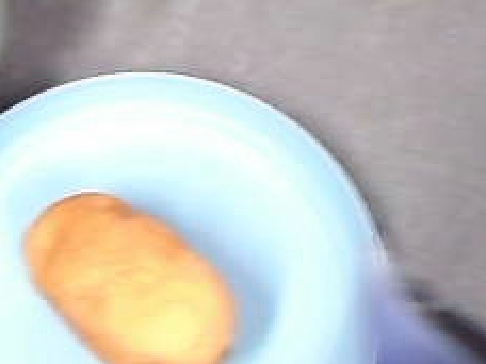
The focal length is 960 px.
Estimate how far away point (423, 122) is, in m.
0.437
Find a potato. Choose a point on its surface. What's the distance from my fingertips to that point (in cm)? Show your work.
Where the fingertips would meet: at (114, 294), depth ≈ 13.4 cm
Potato: at (143, 299), depth ≈ 35.1 cm
Forward = object depth - fingertip depth = 35.1 - 13.4 = 21.7 cm
Right of the fingertips ≈ 1.1 cm
Down from the fingertips ≈ 4.3 cm
Total distance = √(forward² + right² + down²) = √(21.7² + 1.1² + 4.3²) = 22.1 cm
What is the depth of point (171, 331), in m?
0.346
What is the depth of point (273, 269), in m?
0.407
